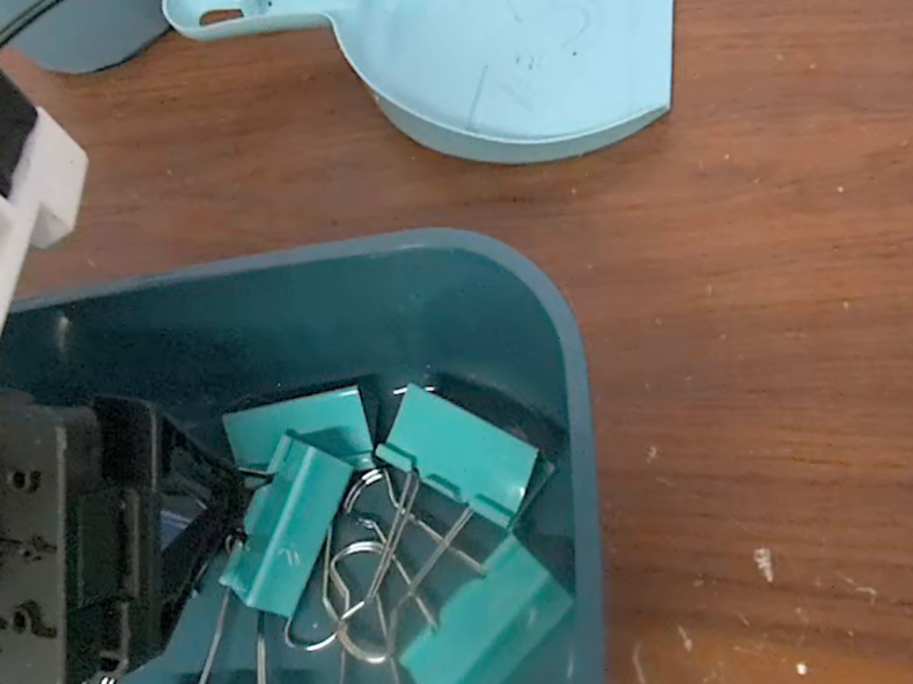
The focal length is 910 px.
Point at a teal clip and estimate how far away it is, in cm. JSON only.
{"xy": [513, 600], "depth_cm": 27.3}
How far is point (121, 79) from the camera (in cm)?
43.9
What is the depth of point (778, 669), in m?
0.26
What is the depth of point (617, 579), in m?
0.28
